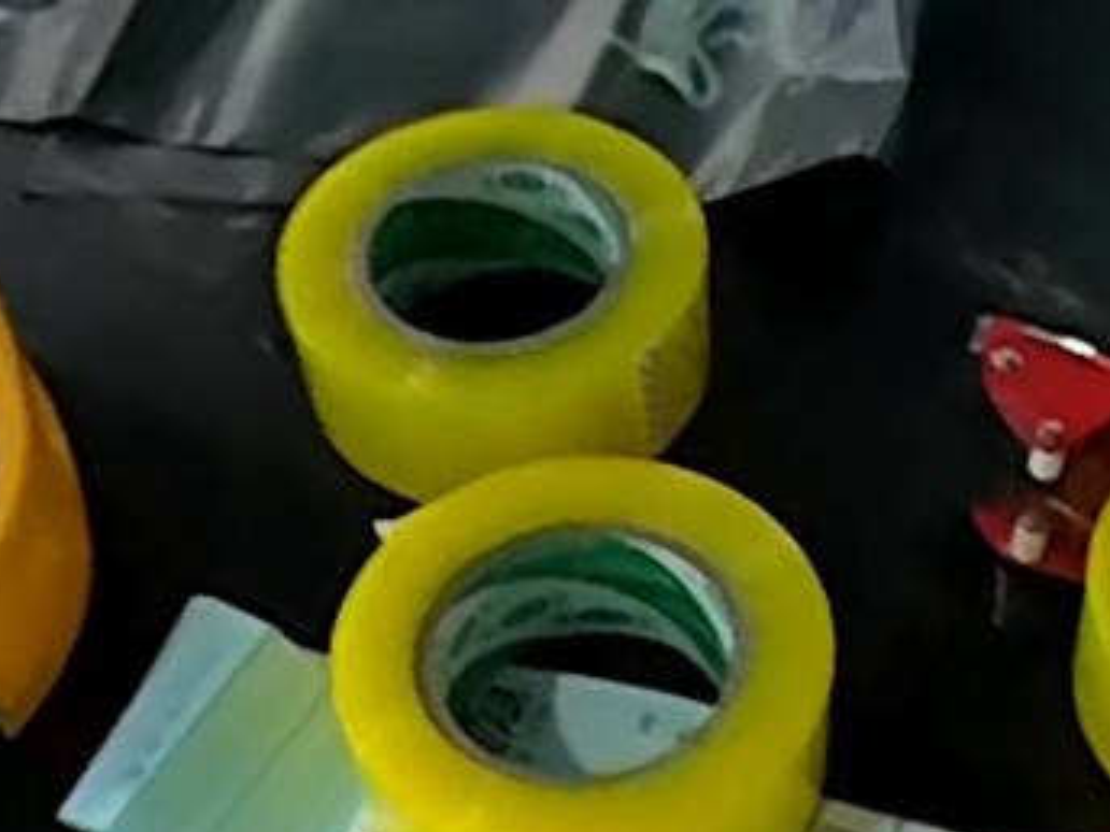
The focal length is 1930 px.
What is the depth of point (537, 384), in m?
0.574
